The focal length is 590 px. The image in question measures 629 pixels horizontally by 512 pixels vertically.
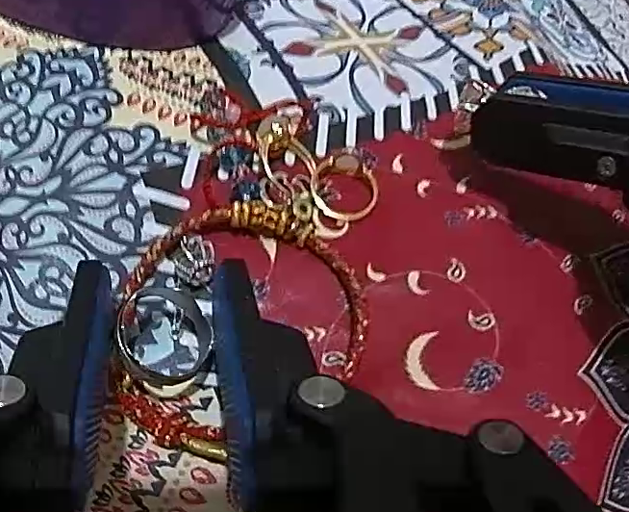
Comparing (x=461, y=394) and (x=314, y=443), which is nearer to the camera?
(x=314, y=443)

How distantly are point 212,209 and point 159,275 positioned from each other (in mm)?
22

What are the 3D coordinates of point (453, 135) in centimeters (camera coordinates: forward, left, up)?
(17.7, -4.4, 3.5)

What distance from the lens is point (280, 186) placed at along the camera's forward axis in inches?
6.21

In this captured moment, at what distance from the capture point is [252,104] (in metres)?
0.17

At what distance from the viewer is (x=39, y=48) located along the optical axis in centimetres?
15.9

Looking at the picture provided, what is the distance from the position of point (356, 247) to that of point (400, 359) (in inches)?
1.27

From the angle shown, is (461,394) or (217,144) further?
(217,144)

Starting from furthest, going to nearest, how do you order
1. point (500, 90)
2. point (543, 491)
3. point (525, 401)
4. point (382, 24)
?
1. point (382, 24)
2. point (500, 90)
3. point (525, 401)
4. point (543, 491)

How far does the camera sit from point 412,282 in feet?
0.49

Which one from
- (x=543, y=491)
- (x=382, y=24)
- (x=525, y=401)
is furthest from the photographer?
(x=382, y=24)

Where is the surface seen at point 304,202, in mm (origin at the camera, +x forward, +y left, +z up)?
(157, 3, 14)

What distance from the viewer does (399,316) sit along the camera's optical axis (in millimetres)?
143

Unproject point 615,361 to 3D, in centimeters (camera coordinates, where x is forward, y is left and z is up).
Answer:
(13.2, -7.5, -2.9)

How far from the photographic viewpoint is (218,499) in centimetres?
11.8

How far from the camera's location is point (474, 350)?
137mm

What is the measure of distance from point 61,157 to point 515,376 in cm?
12.7

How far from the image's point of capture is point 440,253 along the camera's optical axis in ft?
0.50

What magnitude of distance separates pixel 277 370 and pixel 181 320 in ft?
0.17

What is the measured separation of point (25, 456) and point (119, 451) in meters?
0.05

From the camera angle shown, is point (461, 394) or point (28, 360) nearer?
point (28, 360)

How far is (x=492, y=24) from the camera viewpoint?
20.7 cm
